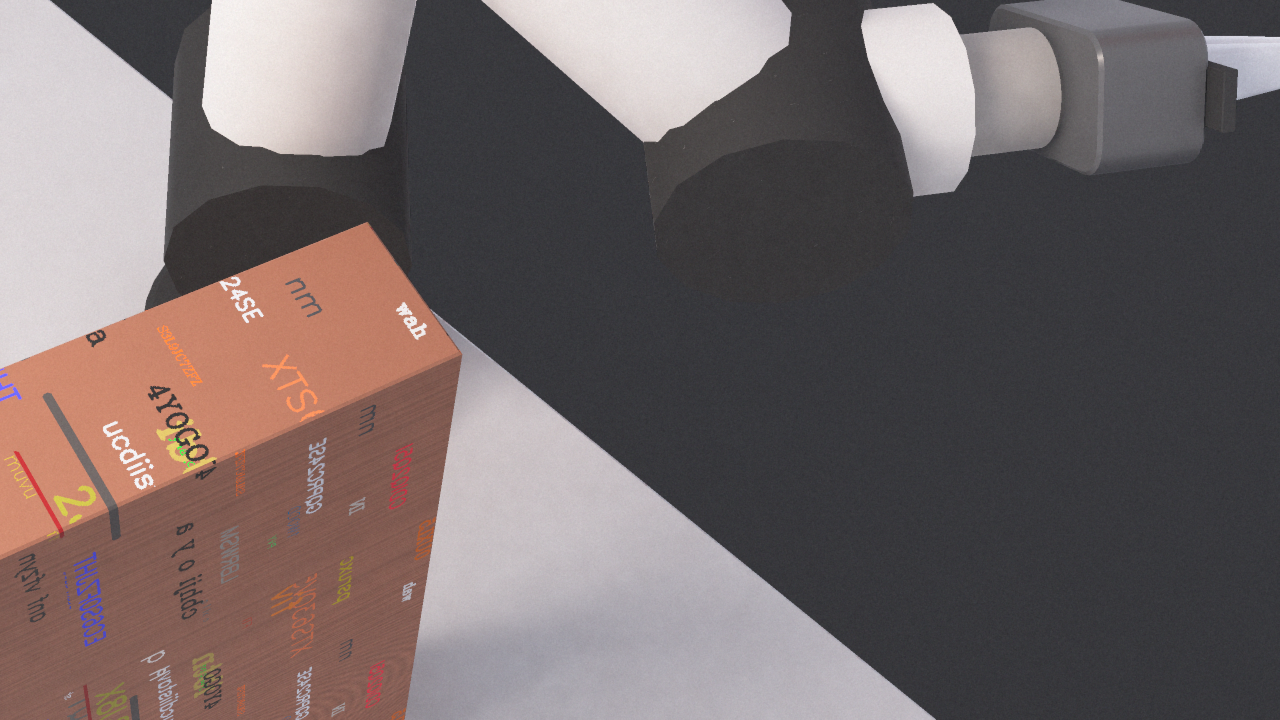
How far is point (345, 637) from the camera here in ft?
2.207

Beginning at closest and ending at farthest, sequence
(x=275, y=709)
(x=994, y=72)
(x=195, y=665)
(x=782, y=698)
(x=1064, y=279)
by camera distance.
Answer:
(x=195, y=665) → (x=275, y=709) → (x=994, y=72) → (x=782, y=698) → (x=1064, y=279)

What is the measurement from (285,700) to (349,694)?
0.036 metres

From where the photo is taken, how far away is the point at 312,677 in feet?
2.239

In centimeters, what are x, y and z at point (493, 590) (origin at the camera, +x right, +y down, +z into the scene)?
(-6.5, 10.2, 86.0)

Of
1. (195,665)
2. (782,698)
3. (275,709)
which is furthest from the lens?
(782,698)

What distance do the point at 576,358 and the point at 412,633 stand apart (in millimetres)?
1361

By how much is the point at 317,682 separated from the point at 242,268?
175 mm

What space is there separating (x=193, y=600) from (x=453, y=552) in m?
0.288

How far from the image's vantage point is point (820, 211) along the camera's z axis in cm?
70.5

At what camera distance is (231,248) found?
75.6 centimetres

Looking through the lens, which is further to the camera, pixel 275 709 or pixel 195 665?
pixel 275 709

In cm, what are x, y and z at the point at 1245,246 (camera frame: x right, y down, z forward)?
(72.5, -13.6, 232.0)

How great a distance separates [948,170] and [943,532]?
132.0 centimetres

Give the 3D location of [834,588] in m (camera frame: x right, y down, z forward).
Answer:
(0.196, 0.230, 1.952)

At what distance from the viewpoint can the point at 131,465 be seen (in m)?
0.525

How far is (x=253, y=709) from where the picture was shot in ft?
2.211

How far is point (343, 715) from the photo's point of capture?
72.7cm

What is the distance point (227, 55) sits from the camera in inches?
28.11

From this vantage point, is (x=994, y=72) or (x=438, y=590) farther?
(x=438, y=590)

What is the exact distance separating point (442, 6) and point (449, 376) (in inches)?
71.56

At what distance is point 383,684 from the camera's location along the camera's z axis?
28.62 inches

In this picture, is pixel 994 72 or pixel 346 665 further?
pixel 994 72
